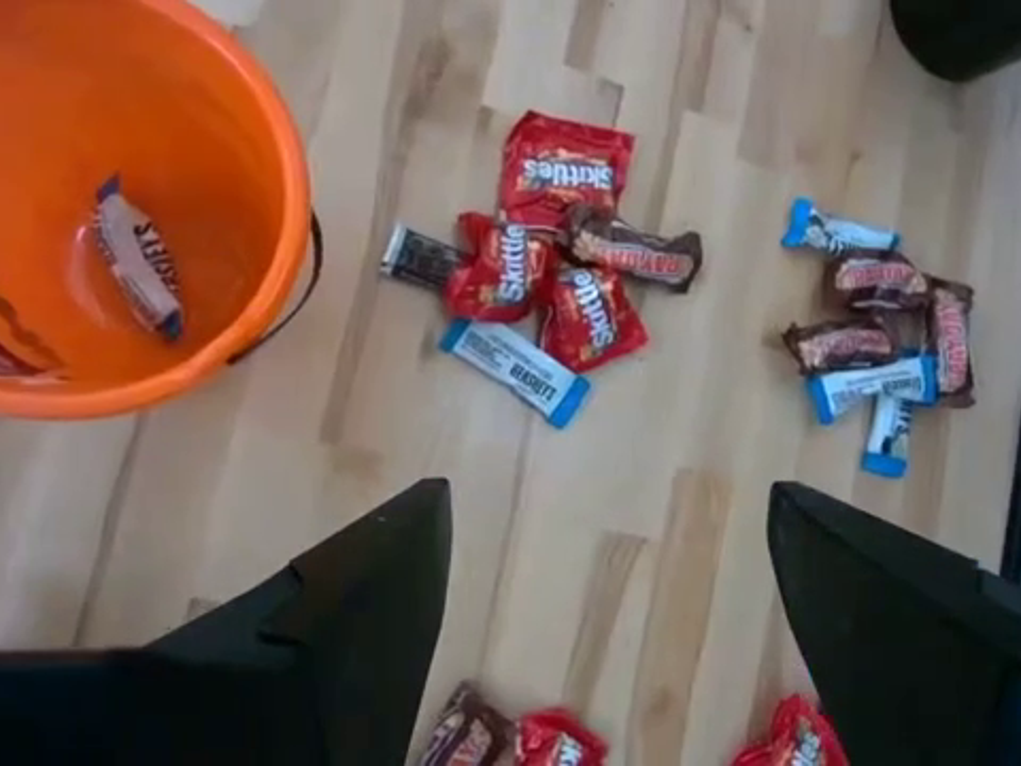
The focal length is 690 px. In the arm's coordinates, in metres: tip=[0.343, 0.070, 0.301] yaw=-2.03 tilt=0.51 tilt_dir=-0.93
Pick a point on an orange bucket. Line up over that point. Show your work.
Orange bucket: at (37, 96)
Spot straight below the gripper: (443, 472)
Offset right in the picture ≈ -0.184 m
Offset up in the picture ≈ 0.161 m
Picture right, in the arm's axes = (cos(yaw), sin(yaw)) = (cos(-2.03), sin(-2.03)) = (-0.443, -0.896)
Picture up, in the arm's axes = (-sin(yaw), cos(yaw)) = (0.896, -0.443)
Move = offset right × picture right + offset up × picture up = -0.184 × (-0.443, -0.896) + 0.161 × (0.896, -0.443) = (0.226, 0.094) m
Goal = tip + move = (0.343, 0.070) + (0.226, 0.094) = (0.569, 0.164) m
Length of the move = √(0.226² + 0.094²) = 0.245 m
Lined up to begin with (within 0.02 m)? 0.245 ≥ 0.02, so no
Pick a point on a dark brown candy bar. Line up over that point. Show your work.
Dark brown candy bar: at (609, 243)
Spot straight below the gripper: (443, 472)
Offset right in the picture ≈ 0.096 m
Offset up in the picture ≈ 0.139 m
Picture right, in the arm's axes = (cos(yaw), sin(yaw)) = (cos(-2.03), sin(-2.03)) = (-0.443, -0.896)
Picture up, in the arm's axes = (-sin(yaw), cos(yaw)) = (0.896, -0.443)
Move = offset right × picture right + offset up × picture up = 0.096 × (-0.443, -0.896) + 0.139 × (0.896, -0.443) = (0.082, -0.148) m
Goal = tip + move = (0.343, 0.070) + (0.082, -0.148) = (0.425, -0.078) m
Length of the move = √(0.082² + (-0.148)²) = 0.169 m
Lined up to begin with (within 0.02 m)? 0.169 ≥ 0.02, so no
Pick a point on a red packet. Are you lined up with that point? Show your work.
Red packet: at (566, 158)
Spot straight below the gripper: (443, 472)
Offset right in the picture ≈ 0.072 m
Offset up in the picture ≈ 0.194 m
Picture right, in the arm's axes = (cos(yaw), sin(yaw)) = (cos(-2.03), sin(-2.03)) = (-0.443, -0.896)
Picture up, in the arm's axes = (-sin(yaw), cos(yaw)) = (0.896, -0.443)
Move = offset right × picture right + offset up × picture up = 0.072 × (-0.443, -0.896) + 0.194 × (0.896, -0.443) = (0.142, -0.150) m
Goal = tip + move = (0.343, 0.070) + (0.142, -0.150) = (0.485, -0.080) m
Length of the move = √(0.142² + (-0.150)²) = 0.207 m
Lined up (within 0.02 m)? 0.207 ≥ 0.02, so no
